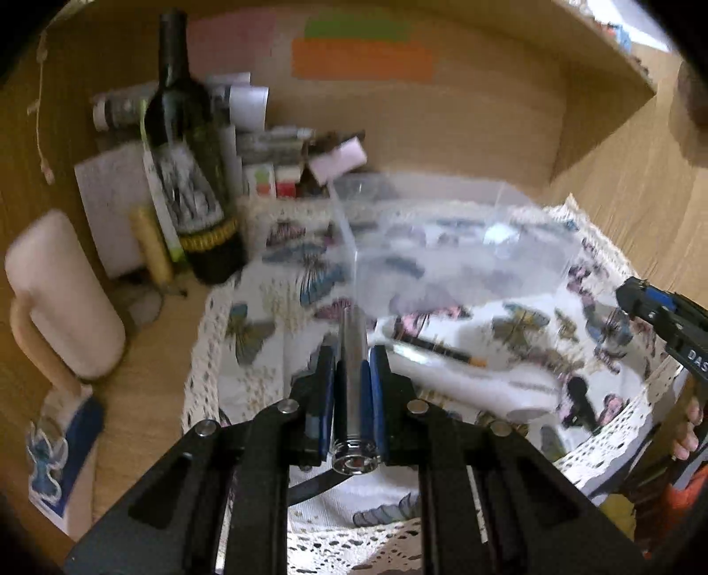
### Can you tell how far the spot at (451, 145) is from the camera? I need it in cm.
That's 39.4cm.

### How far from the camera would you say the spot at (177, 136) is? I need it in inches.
Its depth is about 6.5in.

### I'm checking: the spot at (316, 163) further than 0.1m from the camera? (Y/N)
Y.

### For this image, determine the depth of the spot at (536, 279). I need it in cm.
I'd estimate 24.0cm.

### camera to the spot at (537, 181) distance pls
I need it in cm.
I'd say 45.1cm.

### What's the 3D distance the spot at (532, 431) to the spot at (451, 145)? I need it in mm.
I'd say 424mm.

